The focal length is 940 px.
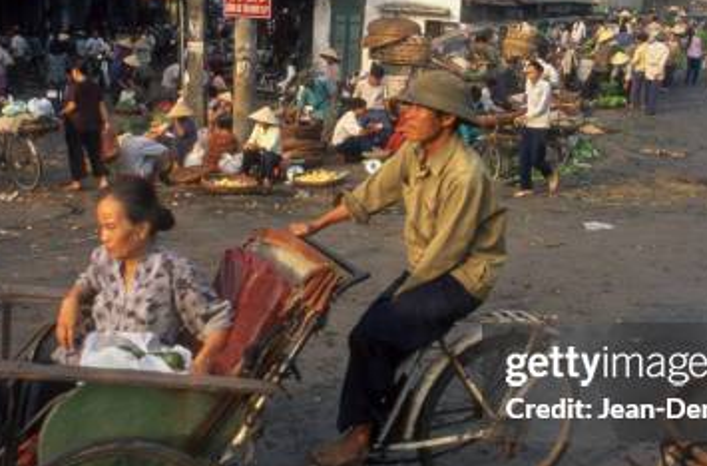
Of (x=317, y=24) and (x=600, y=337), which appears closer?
(x=600, y=337)

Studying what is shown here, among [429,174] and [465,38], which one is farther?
[465,38]

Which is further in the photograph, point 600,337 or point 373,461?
point 600,337

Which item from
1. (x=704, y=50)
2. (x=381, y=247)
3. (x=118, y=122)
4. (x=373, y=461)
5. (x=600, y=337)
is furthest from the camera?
(x=704, y=50)

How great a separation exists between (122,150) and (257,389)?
25.3ft

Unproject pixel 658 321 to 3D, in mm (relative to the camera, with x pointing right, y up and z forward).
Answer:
(2169, -631, 6604)

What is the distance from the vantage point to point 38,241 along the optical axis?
27.7 ft

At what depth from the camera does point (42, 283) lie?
713 centimetres

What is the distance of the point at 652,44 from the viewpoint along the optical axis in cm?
1931

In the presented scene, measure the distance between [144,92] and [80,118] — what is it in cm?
1152

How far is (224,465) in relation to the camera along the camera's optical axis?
3.28 meters

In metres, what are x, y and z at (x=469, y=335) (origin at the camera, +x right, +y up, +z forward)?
(0.48, -0.43, 3.89)

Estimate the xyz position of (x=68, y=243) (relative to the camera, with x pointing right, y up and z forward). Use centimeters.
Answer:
(-254, -10, 840)

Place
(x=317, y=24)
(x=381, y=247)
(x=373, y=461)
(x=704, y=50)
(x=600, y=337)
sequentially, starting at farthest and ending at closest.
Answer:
1. (x=704, y=50)
2. (x=317, y=24)
3. (x=381, y=247)
4. (x=600, y=337)
5. (x=373, y=461)

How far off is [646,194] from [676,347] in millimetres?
8216

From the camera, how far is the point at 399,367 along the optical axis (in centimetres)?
380

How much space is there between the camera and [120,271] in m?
3.61

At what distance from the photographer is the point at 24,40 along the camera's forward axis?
25197 mm

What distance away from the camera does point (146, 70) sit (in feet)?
77.2

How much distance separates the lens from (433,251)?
3.72m

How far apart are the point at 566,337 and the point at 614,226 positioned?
3734 millimetres

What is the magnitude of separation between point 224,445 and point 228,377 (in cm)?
29

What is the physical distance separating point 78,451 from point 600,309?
4752 millimetres
